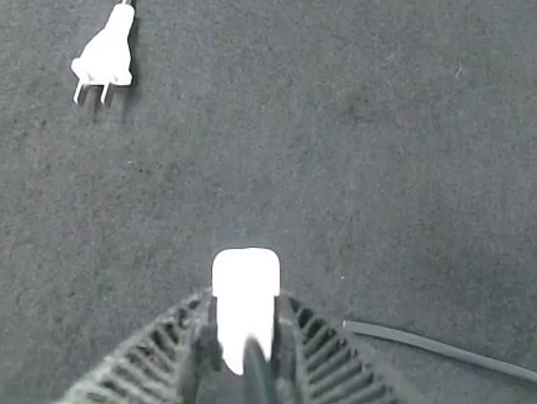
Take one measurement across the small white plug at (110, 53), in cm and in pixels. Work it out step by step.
Physical size ≈ 1.9 cm
Edges: (82, 53), (129, 54)
Size in the image = √((129 - 82)² + (54 - 53)²) = 47 px
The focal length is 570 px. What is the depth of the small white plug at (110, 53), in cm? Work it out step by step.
Depth = focal length · physical size / size in the image = 570 · 1.9 / 47 = 23.0 cm
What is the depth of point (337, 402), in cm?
9.0
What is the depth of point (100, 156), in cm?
23.6
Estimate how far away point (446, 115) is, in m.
0.24
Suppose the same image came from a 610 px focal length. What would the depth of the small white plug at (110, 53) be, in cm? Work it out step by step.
Depth = focal length · physical size / size in the image = 610 · 1.9 / 47 = 24.7 cm
